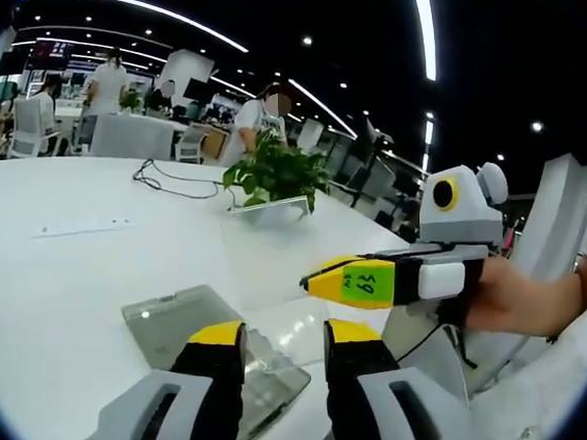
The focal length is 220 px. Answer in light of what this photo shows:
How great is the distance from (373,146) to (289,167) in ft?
5.54

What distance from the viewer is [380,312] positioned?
0.54 m

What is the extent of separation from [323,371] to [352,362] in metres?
0.32

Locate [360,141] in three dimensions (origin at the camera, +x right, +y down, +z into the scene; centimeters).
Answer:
(70.0, -80.8, 210.2)

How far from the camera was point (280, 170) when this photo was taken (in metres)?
0.66

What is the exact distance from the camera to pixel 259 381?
0.812 ft

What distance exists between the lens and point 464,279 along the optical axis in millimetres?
102

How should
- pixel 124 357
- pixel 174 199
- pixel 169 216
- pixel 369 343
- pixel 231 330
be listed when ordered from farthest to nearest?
pixel 174 199 → pixel 169 216 → pixel 124 357 → pixel 231 330 → pixel 369 343

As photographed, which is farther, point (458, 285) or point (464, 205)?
point (464, 205)

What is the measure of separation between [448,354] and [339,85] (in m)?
4.83

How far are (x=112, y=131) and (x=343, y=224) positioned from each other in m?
1.34

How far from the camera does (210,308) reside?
0.31 metres

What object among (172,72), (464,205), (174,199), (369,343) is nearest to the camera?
(369,343)

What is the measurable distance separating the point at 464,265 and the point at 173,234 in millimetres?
549

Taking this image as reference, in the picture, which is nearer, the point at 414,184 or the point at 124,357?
the point at 124,357

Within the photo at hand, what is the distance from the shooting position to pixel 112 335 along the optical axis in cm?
19.2

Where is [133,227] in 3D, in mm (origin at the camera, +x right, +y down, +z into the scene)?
(-379, 15, 422)

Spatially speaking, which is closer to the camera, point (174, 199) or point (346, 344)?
point (346, 344)

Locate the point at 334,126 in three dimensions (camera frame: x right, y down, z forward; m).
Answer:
(1.047, -2.346, 5.093)

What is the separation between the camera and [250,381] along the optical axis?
24.2 cm

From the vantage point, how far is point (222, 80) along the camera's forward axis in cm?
460.7

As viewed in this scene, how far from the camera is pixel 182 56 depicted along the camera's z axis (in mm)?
3727

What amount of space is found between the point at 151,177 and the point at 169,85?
3.41m
